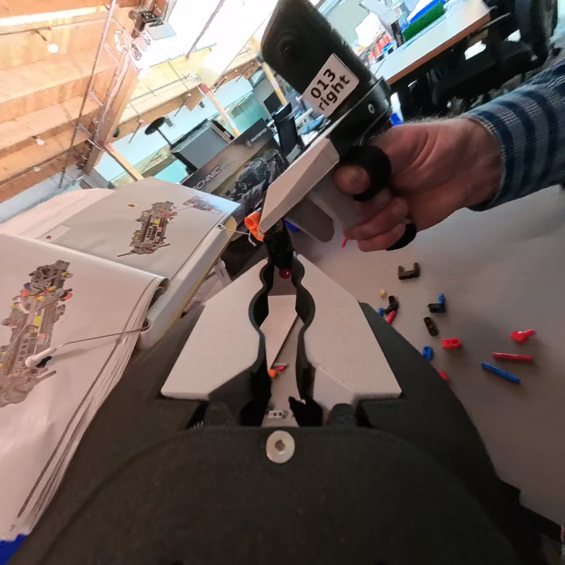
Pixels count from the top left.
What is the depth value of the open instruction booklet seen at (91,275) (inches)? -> Around 10.0 in.
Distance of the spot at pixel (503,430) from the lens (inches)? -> It's roughly 6.9 in from the lens.
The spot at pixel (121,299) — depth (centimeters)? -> Roughly 24.6 cm from the viewpoint.
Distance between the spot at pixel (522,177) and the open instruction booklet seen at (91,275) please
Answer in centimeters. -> It comes to 41.3 cm.
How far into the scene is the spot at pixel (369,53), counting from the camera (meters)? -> Estimated at 4.249 m.
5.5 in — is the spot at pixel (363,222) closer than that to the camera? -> Nope.
